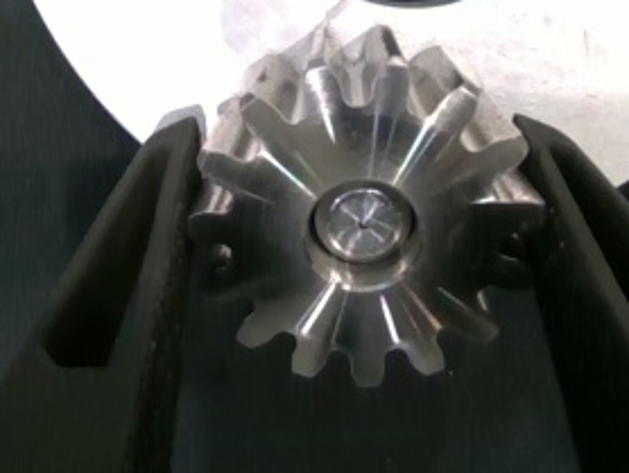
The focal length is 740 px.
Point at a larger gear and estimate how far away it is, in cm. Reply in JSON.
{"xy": [358, 231], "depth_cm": 10.2}
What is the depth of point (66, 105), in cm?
13.8
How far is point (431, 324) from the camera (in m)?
0.10
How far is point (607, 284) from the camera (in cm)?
8.6
